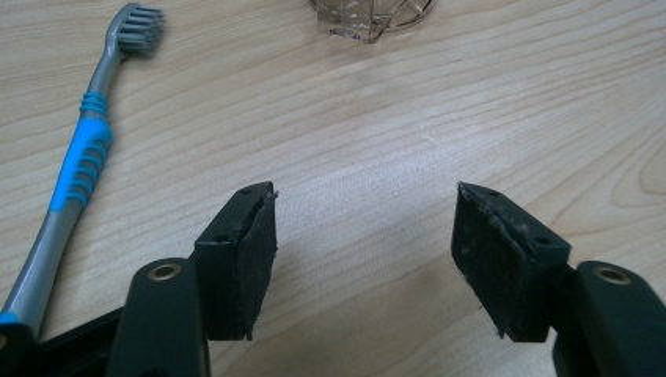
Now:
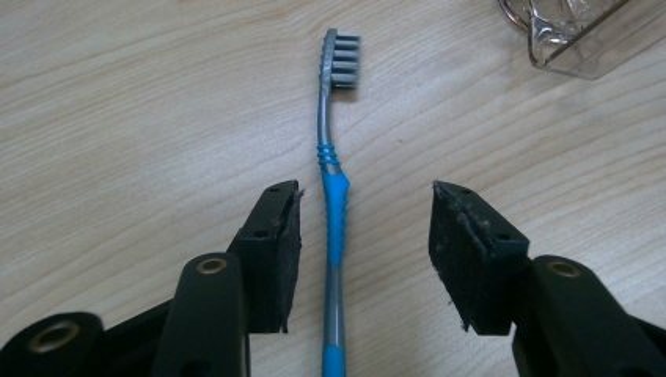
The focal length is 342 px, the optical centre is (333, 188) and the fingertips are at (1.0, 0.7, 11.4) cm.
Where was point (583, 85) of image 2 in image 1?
[381, 62]
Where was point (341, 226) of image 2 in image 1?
[77, 169]
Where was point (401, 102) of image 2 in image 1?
[199, 70]
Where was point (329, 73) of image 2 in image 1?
[116, 32]
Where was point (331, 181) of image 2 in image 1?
[83, 124]
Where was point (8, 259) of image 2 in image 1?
out of view
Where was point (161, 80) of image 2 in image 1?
out of view
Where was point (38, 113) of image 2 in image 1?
out of view
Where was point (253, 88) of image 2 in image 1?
[44, 54]
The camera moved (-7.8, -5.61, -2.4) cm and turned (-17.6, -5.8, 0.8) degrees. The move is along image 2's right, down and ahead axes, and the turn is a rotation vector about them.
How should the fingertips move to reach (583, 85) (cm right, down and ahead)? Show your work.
Same point in image 1: (381, 62)
Lens distortion: small
Without the rotation = (381, 62) rotated by (17.6, 5.8, -0.8) degrees = (427, -84)
Parallax in y = -84 - 85 = -169 px
Pixels from centre = -84 - 188 = -272 px
Depth = (focal length * move down - pixels from centre * move ahead) / parallax = (342 * (-5.61) - (-272) * (-2.4)) / (-169) = (-1918.62 - 652.8) / (-169) = -2571.42 / (-169) = 15.2 cm
Right of the camera: about 11.3 cm
Down from the camera: about -4.6 cm
Offset = (right, down, depth) - fingertips = (11.3, -4.6, 15.2) - (1.0, 0.7, 11.4) = (10.3, -5.3, 3.8) cm
Would closing now pinch that exact spot? no
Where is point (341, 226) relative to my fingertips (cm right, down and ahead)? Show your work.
Same point in image 1: (77, 169)
Lens distortion: small
Without the rotation = (77, 169) rotated by (17.6, 5.8, -0.8) degrees = (113, 67)
Parallax in x = 113 - 341 = -228 px
Pixels from centre = 113 - 333 = -220 px
Depth = (focal length * move right - pixels from centre * move ahead) / parallax = (342 * (-7.8) - (-220) * (-2.4)) / (-228) = (-2667.6 - 528) / (-228) = -3195.6 / (-228) = 14.0 cm
Right of the camera = (x - centre x) * depth / focal length = (341 - 333) * 14.0 / 342 = 0.3 cm
Down from the camera = (y - centre y) * depth / focal length = (226 - 188) * 14.0 / 342 = 1.6 cm
Offset = (right, down, depth) - fingertips = (0.3, 1.6, 14.0) - (1.0, 0.7, 11.4) = (-0.7, 0.9, 2.6) cm
Would closing now pinch that exact spot? no
